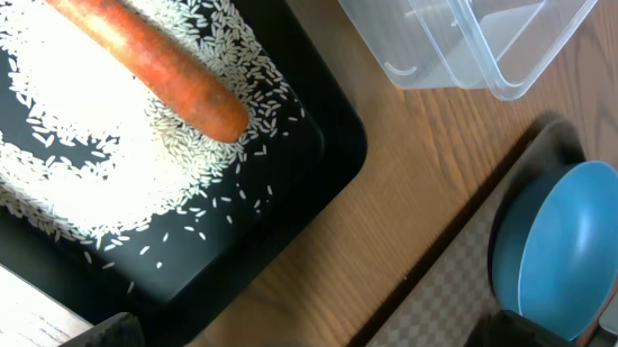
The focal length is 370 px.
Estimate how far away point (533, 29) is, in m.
0.244
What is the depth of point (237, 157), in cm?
23.6
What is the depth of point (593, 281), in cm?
42.5
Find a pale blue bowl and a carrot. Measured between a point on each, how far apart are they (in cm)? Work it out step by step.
Pale blue bowl: at (563, 229), depth ≈ 42.4 cm
Carrot: at (181, 82), depth ≈ 18.8 cm
Gap across the image ≈ 37.3 cm
Depth gap = 42.4 − 18.8 = 23.6 cm
Straight-line distance = √(gap across the image² + depth gap²) = √(37.3² + 23.6²) = 44.1 cm
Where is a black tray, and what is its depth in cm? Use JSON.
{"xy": [183, 292], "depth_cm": 23.4}
